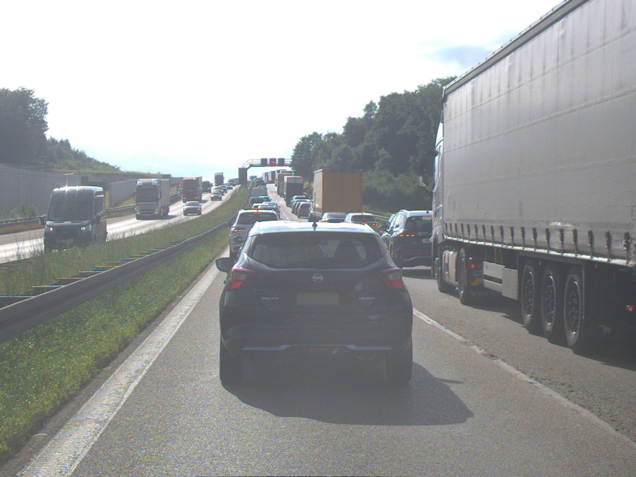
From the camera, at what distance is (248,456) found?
28.6ft

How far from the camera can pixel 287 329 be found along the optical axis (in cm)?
1162

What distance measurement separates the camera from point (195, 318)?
2011cm

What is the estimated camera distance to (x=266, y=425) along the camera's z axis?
10012 mm

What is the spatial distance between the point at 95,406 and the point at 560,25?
27.0ft

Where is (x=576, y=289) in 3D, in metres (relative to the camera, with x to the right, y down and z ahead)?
(2.93, 0.58, 15.45)

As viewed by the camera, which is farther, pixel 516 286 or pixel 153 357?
pixel 516 286

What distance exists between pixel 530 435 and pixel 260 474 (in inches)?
92.8

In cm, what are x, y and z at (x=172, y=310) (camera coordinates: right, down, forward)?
(-229, 112, 2138)

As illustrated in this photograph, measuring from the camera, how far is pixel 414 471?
8.22 m

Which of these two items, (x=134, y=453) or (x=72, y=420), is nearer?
(x=134, y=453)

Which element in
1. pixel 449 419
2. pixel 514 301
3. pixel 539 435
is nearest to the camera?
pixel 539 435

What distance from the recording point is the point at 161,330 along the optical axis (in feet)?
59.1

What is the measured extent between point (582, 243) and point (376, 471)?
7470 mm

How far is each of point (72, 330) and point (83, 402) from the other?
2.87 metres

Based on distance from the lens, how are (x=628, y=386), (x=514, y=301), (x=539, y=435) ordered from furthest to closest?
(x=514, y=301)
(x=628, y=386)
(x=539, y=435)

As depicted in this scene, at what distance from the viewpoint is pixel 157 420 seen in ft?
33.3

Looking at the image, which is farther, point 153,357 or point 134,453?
point 153,357

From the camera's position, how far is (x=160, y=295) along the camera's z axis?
20.9 meters

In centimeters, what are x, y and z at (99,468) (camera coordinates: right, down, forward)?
(-133, 139, 829)

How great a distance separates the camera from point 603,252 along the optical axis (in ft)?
45.8

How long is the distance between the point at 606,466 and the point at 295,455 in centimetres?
193

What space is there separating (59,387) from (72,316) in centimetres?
422
